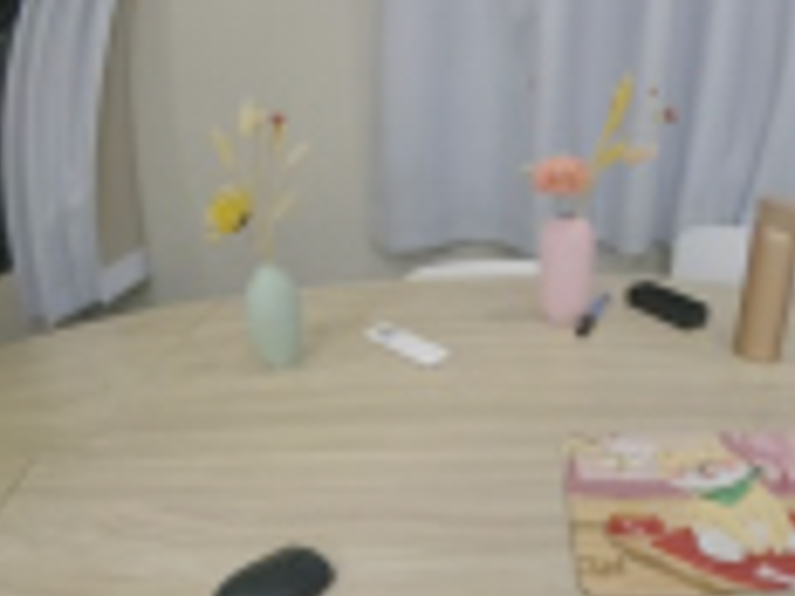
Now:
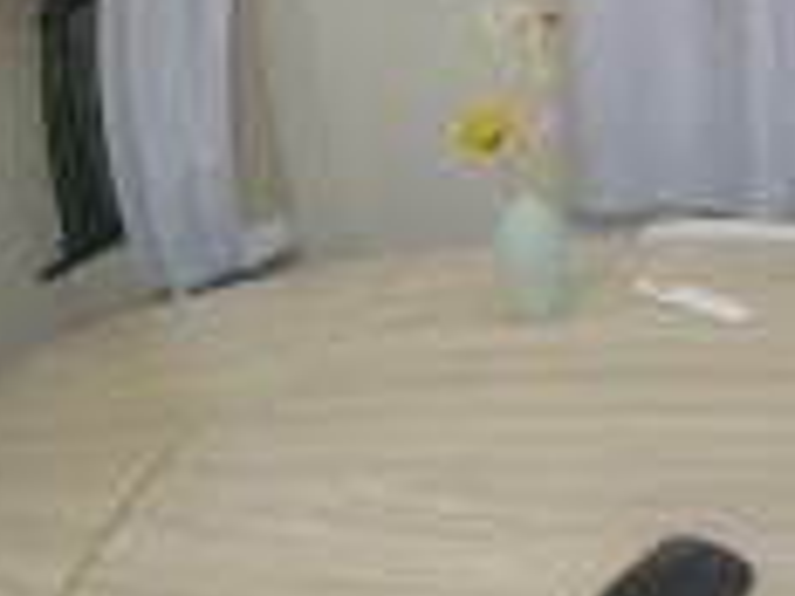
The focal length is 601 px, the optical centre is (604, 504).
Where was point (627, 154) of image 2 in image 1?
[426, 194]
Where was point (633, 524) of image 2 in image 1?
[272, 535]
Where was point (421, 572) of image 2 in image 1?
[144, 568]
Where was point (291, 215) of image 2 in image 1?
[145, 251]
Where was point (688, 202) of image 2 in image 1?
[483, 236]
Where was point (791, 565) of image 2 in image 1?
[371, 568]
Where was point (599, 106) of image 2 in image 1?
[402, 150]
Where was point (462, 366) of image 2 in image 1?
[214, 409]
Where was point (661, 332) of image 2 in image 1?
[368, 375]
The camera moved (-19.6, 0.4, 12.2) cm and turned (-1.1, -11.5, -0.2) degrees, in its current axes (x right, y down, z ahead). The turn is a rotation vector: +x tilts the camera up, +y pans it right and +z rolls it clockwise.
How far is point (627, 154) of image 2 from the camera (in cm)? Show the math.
Match in image 1: (426, 194)
Lens distortion: too large to triangulate
Depth: about 105.8 cm
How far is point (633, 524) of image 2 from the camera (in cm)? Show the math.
Match in image 1: (272, 535)
Lens distortion: too large to triangulate
Depth: about 37.0 cm
